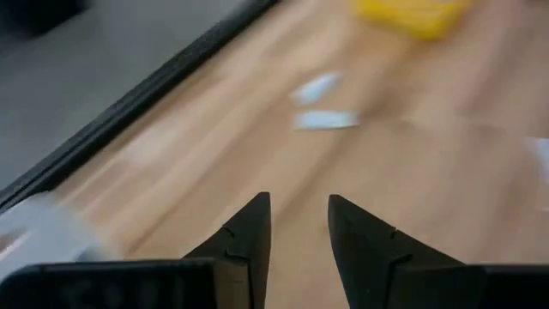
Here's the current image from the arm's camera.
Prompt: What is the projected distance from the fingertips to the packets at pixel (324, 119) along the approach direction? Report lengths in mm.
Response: 229 millimetres

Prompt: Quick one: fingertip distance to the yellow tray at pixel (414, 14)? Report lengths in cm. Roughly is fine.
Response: 36 centimetres

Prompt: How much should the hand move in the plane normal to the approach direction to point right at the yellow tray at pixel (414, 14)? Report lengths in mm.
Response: 166 millimetres to the right / 107 millimetres up

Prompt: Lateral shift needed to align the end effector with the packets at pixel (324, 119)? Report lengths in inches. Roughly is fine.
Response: 2 inches to the right

